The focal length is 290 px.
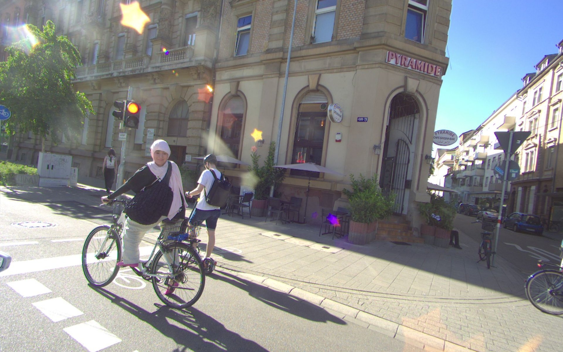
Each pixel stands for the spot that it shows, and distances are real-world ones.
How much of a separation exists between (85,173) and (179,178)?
20275 millimetres

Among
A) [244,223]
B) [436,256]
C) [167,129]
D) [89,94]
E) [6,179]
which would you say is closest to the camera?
[436,256]

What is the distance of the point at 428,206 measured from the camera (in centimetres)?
988

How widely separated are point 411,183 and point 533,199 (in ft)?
89.2

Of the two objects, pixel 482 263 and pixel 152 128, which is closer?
pixel 482 263

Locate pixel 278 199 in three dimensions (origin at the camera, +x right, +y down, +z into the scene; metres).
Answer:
(-0.16, 0.49, 9.74)

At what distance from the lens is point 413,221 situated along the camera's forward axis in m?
10.3

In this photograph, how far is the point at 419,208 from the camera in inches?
411

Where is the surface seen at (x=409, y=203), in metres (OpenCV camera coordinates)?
(4.60, 0.70, 10.53)

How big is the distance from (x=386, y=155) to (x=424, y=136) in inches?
73.9

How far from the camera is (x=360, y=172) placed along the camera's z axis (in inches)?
388

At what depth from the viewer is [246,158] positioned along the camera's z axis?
41.7 feet

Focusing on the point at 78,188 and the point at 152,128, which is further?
the point at 152,128

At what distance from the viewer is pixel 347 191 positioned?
9840 mm

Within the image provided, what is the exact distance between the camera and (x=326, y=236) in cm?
882

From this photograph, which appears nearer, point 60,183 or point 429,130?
point 429,130

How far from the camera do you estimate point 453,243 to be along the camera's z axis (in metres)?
10.4

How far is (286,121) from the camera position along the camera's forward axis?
11.7 m

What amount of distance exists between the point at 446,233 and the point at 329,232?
399cm

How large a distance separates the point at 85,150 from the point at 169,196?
21.4 m

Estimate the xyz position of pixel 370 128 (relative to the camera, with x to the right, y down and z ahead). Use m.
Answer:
(2.95, -1.79, 9.75)

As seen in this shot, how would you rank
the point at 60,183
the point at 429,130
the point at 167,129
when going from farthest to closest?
the point at 167,129 > the point at 60,183 > the point at 429,130

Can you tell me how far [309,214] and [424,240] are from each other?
4.04m
